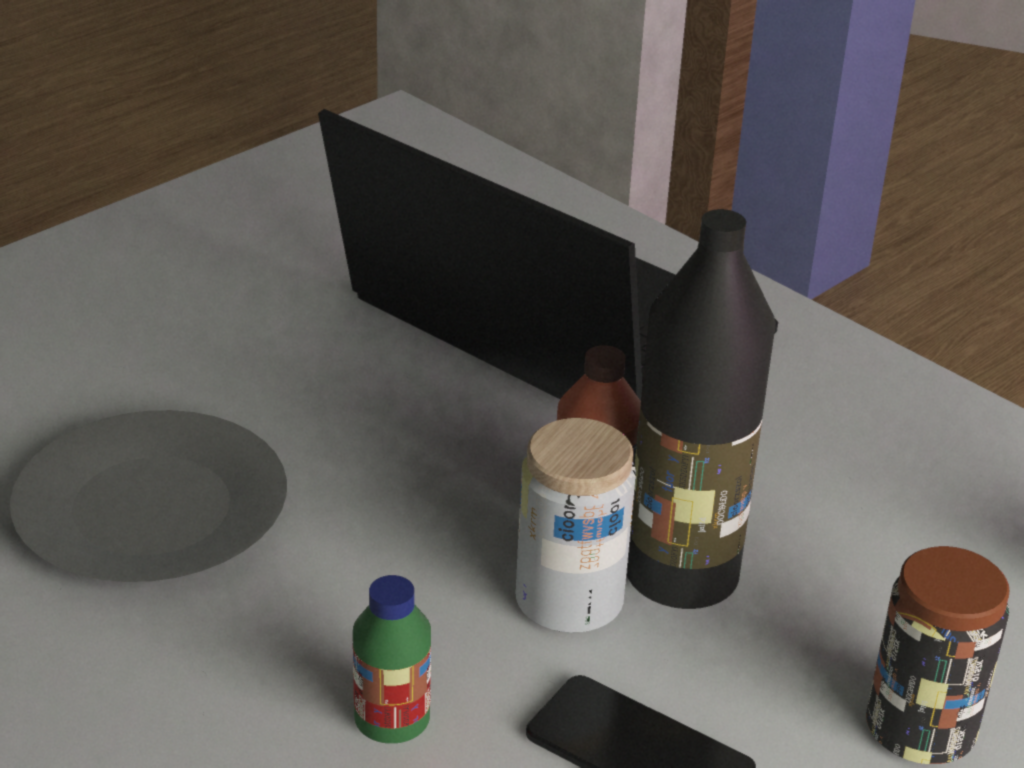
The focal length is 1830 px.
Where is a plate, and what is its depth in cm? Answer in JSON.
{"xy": [148, 496], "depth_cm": 145.4}
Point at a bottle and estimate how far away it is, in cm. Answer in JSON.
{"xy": [392, 663], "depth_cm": 121.0}
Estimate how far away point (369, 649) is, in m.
1.209
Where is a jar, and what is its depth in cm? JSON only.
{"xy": [574, 524], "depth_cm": 128.2}
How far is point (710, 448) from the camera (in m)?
1.287
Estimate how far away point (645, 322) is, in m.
1.669
